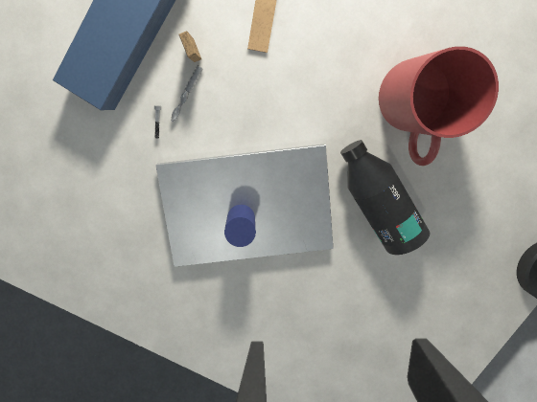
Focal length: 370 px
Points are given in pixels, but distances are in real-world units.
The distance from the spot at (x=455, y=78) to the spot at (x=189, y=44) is 31.6cm.
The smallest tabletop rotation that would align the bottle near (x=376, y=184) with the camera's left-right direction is 57°.
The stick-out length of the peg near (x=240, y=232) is 5.6cm.
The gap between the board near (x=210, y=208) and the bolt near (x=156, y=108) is 3.2cm.
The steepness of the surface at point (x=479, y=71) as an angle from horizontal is 90°.
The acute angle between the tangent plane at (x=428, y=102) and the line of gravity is 90°.
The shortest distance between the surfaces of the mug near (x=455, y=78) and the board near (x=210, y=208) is 8.3cm.
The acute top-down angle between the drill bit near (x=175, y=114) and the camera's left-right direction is 59°.
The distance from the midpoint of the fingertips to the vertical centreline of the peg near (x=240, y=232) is 8.2cm.
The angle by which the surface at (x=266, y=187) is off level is 0°.
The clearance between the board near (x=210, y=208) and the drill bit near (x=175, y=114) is 5.1cm.
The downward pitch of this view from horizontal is 75°.
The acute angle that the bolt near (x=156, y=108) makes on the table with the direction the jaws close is 84°.
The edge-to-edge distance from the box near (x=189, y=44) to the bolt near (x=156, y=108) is 6.8cm.
